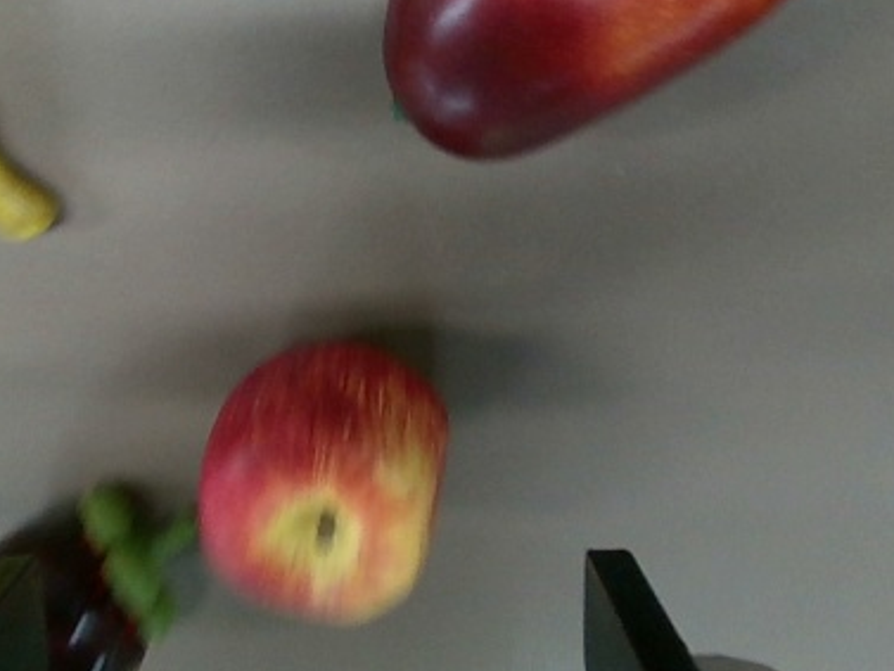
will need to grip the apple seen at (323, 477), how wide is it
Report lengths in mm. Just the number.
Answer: 63
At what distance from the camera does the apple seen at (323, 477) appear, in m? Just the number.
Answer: 0.232
